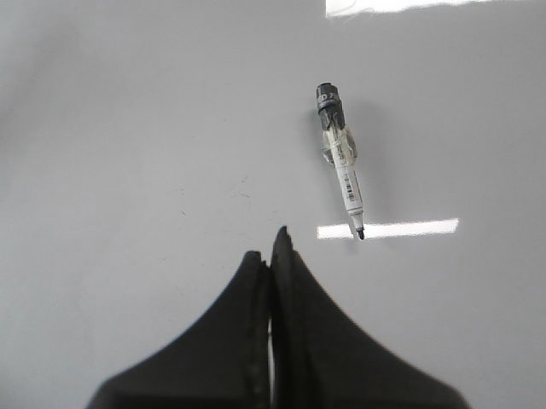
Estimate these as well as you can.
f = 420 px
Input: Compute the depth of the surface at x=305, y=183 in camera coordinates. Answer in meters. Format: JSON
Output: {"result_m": 0.376}
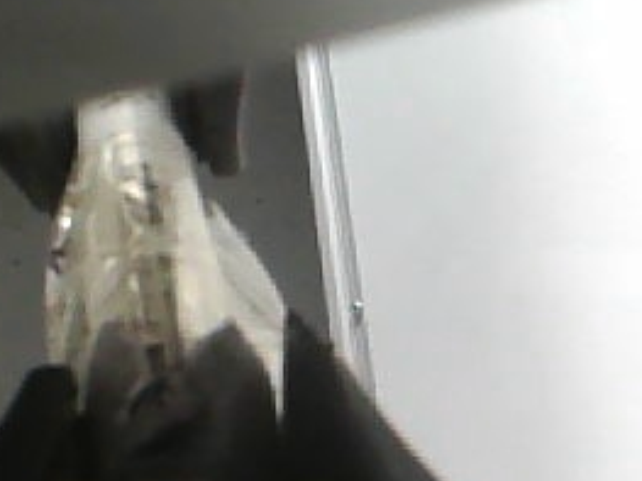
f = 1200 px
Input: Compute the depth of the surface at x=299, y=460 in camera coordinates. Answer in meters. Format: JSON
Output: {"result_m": 0.097}
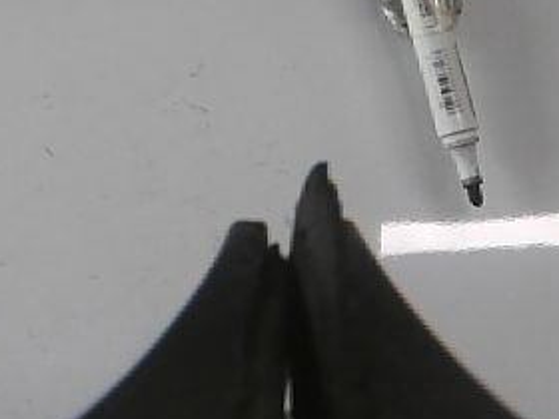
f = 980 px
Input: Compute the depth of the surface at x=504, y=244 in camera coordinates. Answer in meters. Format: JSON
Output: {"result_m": 0.360}
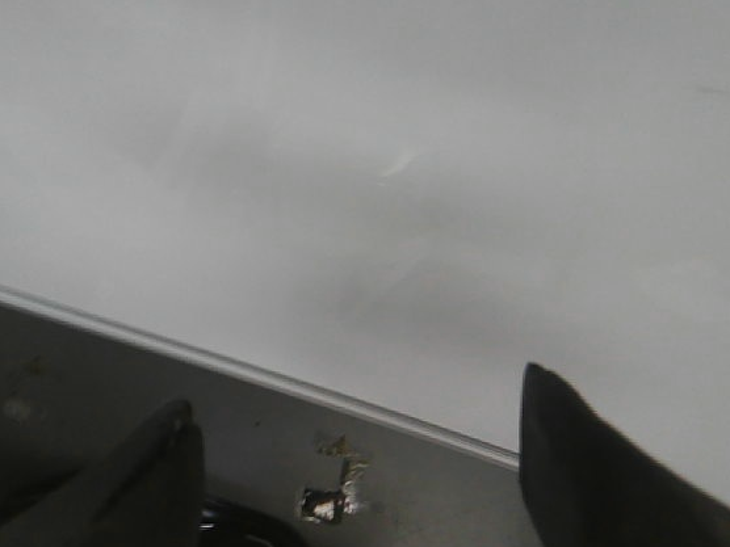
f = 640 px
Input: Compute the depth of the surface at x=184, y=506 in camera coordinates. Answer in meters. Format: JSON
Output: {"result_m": 0.103}
